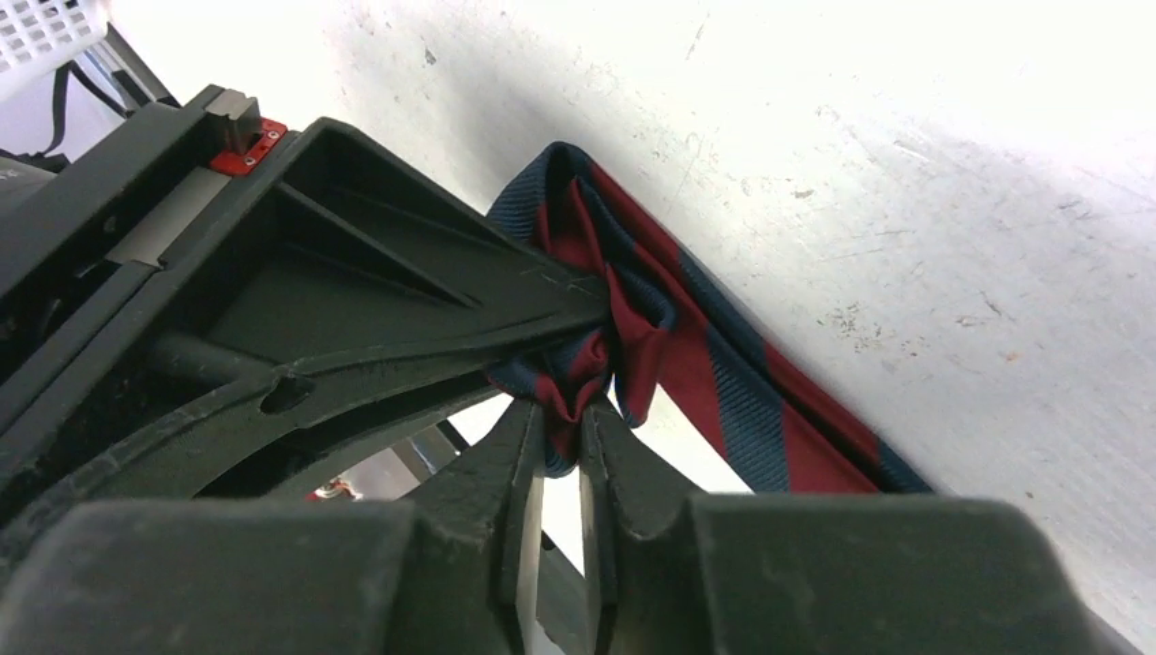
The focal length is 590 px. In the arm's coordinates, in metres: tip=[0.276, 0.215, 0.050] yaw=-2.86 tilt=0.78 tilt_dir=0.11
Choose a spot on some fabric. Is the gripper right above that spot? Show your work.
Fabric: at (676, 341)
Going straight down, the gripper lands at: (651, 328)
Offset right in the picture ≈ 0.013 m
Offset up in the picture ≈ 0.009 m, ignoring height (the point only appears below the landing spot because of the viewpoint)
Picture right, in the arm's axes = (cos(yaw), sin(yaw)) = (cos(-2.86), sin(-2.86)) = (-0.961, -0.278)
Picture up, in the arm's axes = (-sin(yaw), cos(yaw)) = (0.278, -0.961)
Move = offset right × picture right + offset up × picture up = 0.013 × (-0.961, -0.278) + 0.009 × (0.278, -0.961) = (-0.010, -0.012) m
Goal = tip + move = (0.276, 0.215) + (-0.010, -0.012) = (0.266, 0.203) m
Length of the move = √((-0.010)² + (-0.012)²) = 0.016 m
Lined up (within 0.02 m)? 0.016 < 0.02, so yes
